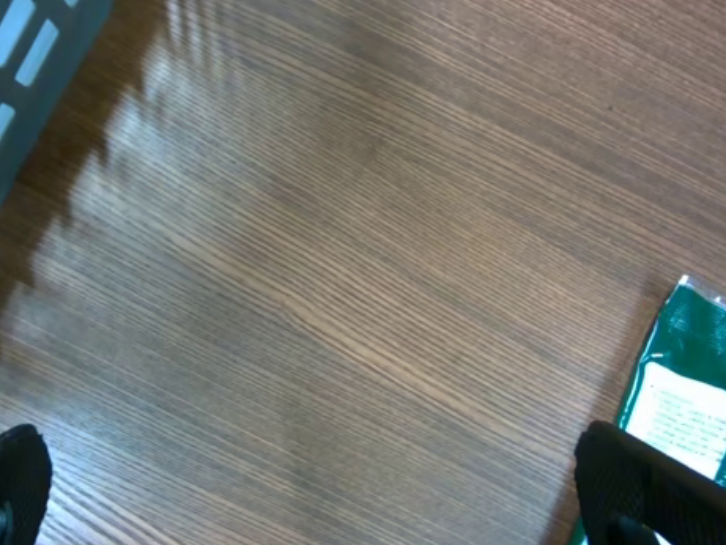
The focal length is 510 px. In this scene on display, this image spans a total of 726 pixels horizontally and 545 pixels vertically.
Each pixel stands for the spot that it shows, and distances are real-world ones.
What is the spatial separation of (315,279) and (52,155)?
0.471 feet

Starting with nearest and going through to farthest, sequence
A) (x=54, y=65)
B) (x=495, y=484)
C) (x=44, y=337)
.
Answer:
(x=54, y=65), (x=44, y=337), (x=495, y=484)

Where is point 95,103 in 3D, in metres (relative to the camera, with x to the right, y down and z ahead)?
(-0.132, -0.084, 0.240)

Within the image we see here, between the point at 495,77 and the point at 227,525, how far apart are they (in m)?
0.260

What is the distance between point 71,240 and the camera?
23.9cm

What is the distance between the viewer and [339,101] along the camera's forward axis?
0.831 feet

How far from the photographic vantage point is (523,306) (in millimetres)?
263

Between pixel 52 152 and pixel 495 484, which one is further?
pixel 495 484

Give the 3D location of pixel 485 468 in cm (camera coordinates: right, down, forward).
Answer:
(6.1, 9.8, 26.1)

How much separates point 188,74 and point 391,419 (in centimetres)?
19.8

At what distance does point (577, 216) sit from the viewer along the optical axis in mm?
266

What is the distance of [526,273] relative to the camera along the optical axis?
263mm

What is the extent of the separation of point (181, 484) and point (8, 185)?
0.554 ft

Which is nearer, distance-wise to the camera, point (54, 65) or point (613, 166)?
point (54, 65)

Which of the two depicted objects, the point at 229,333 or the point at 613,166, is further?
the point at 613,166

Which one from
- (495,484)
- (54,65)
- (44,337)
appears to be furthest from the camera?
(495,484)

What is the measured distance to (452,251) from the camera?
25.9cm

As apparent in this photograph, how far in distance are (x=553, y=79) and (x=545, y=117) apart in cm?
2.0

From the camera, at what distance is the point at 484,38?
261mm

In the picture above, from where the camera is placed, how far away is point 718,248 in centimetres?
27.4

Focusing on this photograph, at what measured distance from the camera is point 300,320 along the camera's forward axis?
0.251 m

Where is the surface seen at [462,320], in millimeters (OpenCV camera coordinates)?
(49, 24, 260)

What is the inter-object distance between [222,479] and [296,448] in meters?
0.040
